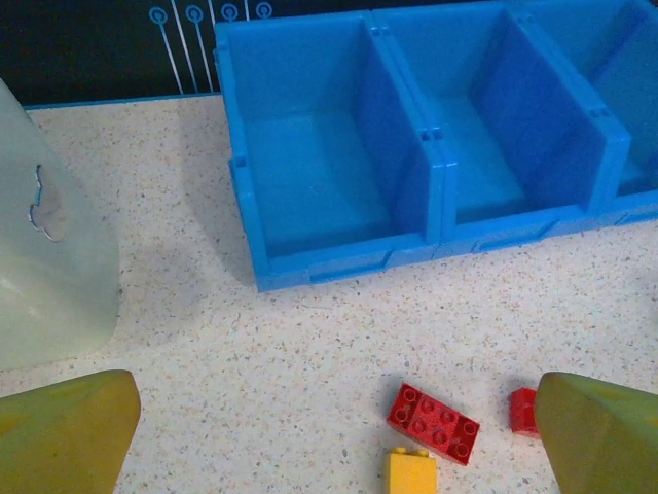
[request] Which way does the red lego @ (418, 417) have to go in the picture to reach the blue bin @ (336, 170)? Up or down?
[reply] Up.
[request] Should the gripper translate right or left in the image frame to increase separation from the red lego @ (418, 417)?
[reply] Left.
